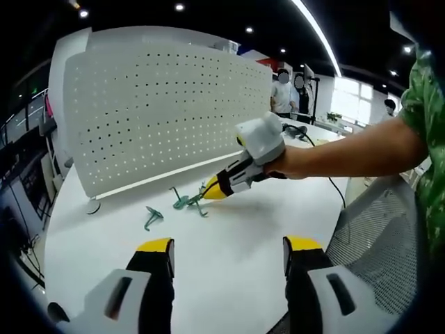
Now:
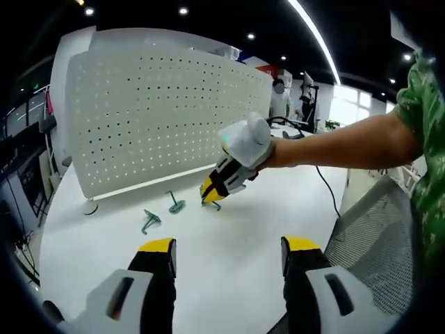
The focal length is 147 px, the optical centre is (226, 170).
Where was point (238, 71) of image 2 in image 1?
[238, 64]
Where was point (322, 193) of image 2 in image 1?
[325, 186]
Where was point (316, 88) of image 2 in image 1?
[317, 80]
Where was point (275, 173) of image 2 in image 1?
hidden
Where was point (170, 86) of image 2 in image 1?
[169, 82]
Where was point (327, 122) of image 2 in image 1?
[328, 114]
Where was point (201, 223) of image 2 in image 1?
[204, 218]
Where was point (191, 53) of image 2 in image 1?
[189, 48]
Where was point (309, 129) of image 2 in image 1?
[311, 121]
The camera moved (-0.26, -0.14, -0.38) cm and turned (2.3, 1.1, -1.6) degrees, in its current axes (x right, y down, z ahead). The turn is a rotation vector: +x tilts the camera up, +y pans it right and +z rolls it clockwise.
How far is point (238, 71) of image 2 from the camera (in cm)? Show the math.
In image 1: (238, 64)
Lens distortion: too large to triangulate
Estimated depth ≈ 41.2 cm
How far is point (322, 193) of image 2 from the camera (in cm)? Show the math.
In image 1: (325, 186)
Lens distortion: too large to triangulate
Estimated depth ≈ 39.9 cm
